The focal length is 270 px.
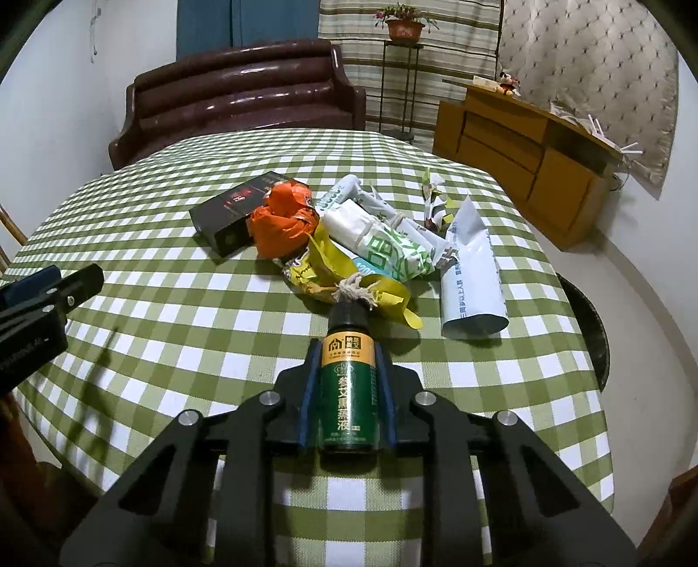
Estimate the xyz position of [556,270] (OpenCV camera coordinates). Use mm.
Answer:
(985, -60, 1005)

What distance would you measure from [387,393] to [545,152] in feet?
4.97

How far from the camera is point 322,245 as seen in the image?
0.13 m

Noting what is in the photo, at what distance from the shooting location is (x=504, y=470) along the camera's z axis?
1.72 inches

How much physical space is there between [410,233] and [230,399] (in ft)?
0.46

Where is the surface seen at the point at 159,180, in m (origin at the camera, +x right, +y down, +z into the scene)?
(-0.269, -0.146, 0.291)

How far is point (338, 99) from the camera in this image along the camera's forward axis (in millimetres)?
1683

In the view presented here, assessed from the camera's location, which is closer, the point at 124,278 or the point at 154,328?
the point at 154,328

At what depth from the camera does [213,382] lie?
0.11 meters

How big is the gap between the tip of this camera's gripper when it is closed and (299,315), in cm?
3.5

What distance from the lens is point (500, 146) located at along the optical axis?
1.26m

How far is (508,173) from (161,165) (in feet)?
5.31

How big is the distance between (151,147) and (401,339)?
2006mm

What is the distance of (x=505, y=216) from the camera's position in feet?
0.69

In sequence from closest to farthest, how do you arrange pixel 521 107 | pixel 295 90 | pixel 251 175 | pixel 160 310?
pixel 160 310 → pixel 251 175 → pixel 521 107 → pixel 295 90

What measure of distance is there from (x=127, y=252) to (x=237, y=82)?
2080 mm

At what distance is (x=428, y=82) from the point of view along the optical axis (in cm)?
159.6

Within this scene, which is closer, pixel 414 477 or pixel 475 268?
pixel 414 477

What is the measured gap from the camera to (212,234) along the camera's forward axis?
0.16 m

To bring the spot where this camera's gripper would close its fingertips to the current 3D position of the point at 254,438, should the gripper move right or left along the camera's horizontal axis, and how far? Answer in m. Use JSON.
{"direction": "left", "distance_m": 0.024}

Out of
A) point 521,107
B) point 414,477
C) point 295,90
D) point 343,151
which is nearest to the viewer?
point 414,477

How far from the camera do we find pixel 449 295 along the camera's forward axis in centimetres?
13.6

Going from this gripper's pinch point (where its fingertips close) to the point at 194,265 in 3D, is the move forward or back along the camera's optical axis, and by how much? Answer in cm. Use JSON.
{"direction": "forward", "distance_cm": 4.1}

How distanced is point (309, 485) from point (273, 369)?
0.185ft

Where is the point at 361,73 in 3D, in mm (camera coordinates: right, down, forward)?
(97, -1704, 1707)

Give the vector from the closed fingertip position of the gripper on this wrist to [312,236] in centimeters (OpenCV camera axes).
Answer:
(-2.1, -6.2, 1.4)

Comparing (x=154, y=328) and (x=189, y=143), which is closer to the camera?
(x=154, y=328)
